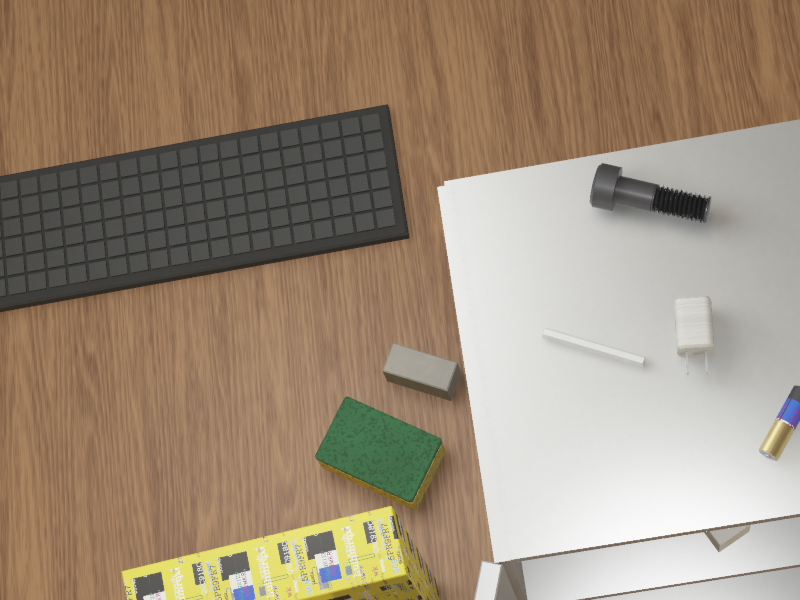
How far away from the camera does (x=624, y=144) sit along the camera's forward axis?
178.0 centimetres

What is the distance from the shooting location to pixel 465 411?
1.72 meters

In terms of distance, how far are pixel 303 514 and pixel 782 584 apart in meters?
0.41

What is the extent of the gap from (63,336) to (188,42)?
1.007 feet

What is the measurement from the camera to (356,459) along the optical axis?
66.09 inches

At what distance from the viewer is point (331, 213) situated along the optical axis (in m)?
1.78

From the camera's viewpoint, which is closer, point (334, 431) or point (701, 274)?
point (701, 274)

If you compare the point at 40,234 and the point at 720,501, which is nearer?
the point at 720,501

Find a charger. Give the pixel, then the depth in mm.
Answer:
(694, 328), 1296 mm

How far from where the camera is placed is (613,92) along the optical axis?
179.7 cm

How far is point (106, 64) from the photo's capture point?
1.87 metres

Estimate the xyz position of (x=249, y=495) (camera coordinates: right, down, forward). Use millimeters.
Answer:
(-131, 171, 1720)

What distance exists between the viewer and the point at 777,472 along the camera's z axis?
4.216 ft

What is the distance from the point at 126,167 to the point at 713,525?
2.473 feet

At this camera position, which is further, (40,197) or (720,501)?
(40,197)

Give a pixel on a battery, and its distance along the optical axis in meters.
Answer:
(782, 426), 1.280 meters

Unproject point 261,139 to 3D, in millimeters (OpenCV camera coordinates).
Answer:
(-127, -147, 1808)

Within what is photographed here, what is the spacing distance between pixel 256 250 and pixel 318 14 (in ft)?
0.81

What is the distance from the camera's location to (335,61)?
1.84 meters
